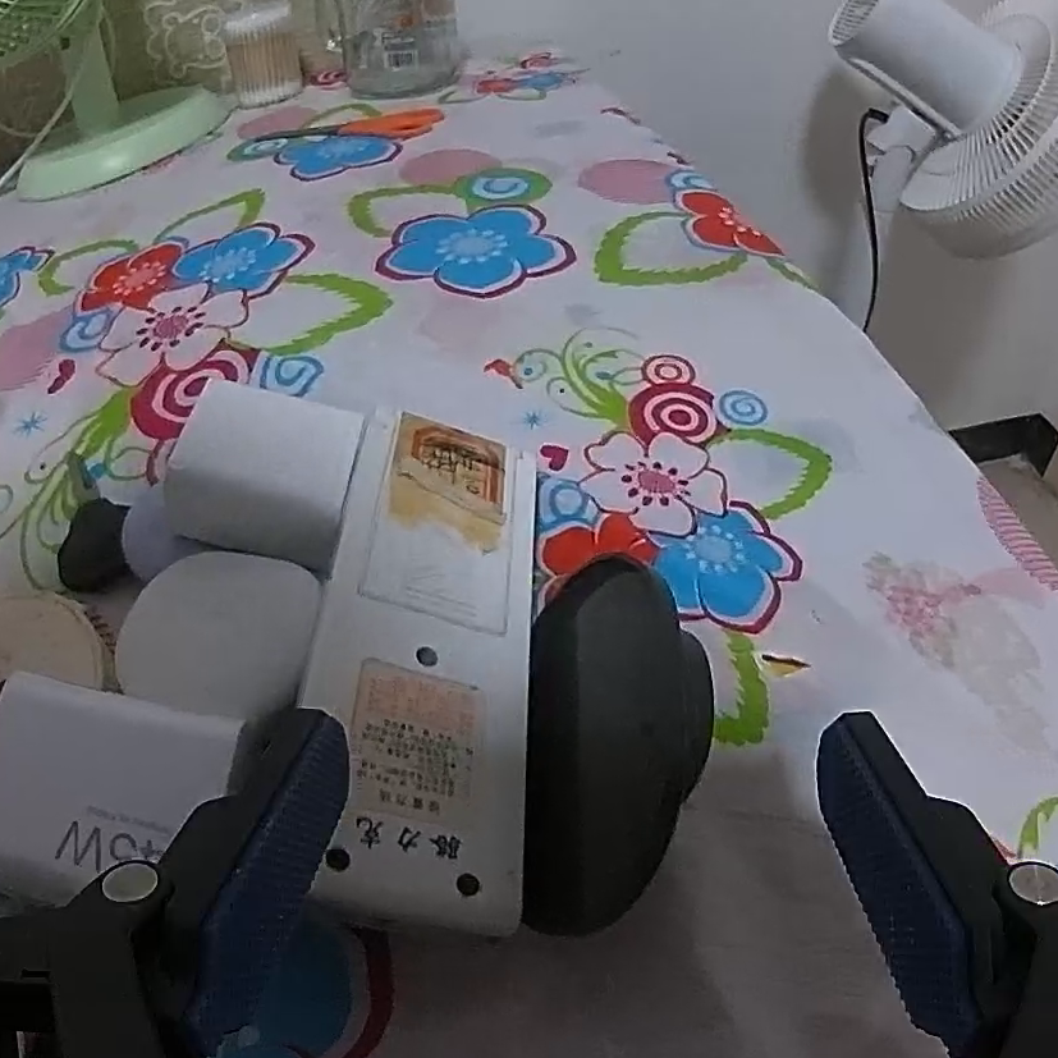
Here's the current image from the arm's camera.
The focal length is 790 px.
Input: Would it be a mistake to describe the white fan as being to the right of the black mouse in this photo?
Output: no
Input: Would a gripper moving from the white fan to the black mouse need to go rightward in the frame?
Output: no
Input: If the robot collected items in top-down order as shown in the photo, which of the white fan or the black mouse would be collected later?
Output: the black mouse
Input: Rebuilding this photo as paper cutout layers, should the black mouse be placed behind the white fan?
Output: no
